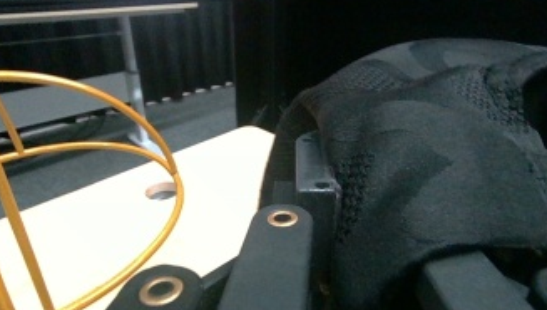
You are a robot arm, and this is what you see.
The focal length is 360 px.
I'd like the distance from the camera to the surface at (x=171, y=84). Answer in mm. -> Close to 2393 mm.
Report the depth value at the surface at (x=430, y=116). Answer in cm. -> It's about 8.2 cm away.
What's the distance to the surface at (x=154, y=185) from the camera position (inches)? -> Close to 21.7 in.
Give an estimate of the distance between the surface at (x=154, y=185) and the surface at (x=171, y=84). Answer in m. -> The distance is about 1.968 m.
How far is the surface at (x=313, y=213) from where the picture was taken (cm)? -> Roughly 8.3 cm.
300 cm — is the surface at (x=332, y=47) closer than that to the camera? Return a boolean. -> true
